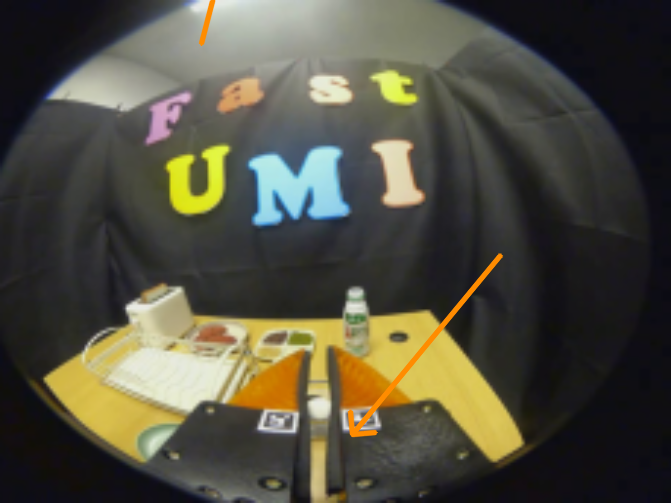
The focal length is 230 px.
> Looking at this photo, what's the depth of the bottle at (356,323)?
The depth of the bottle at (356,323) is 464 millimetres.
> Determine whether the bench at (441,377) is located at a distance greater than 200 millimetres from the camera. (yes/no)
yes
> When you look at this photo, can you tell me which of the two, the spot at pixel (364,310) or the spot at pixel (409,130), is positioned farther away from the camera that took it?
Checking the spot at pixel (364,310) against the spot at pixel (409,130), the farther from the camera turns out to be the spot at pixel (409,130).
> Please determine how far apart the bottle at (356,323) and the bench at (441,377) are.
Going straight from the bottle at (356,323) to the bench at (441,377) covers 240 millimetres.
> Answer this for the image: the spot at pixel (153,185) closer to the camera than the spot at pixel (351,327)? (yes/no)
no
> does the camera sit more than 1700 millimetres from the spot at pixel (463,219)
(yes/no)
no
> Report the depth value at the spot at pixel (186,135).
Relative to the camera, the spot at pixel (186,135) sits at a depth of 708 millimetres.
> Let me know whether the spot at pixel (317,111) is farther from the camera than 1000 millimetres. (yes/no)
no
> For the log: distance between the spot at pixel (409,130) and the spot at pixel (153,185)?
The estimated distance from the spot at pixel (153,185) to the spot at pixel (409,130) is 1088 millimetres.
